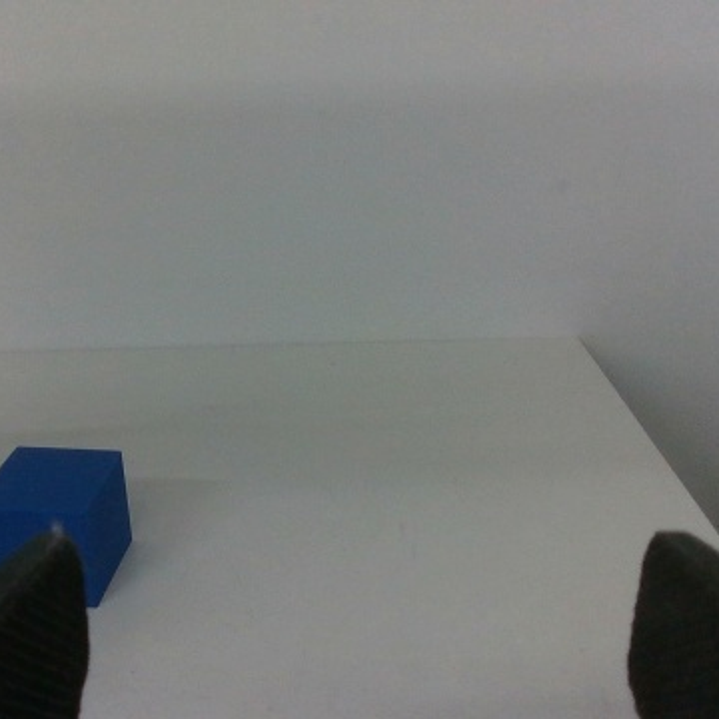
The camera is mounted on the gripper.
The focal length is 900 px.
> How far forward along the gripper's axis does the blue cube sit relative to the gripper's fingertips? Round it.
10in.
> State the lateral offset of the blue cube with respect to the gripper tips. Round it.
5in left.
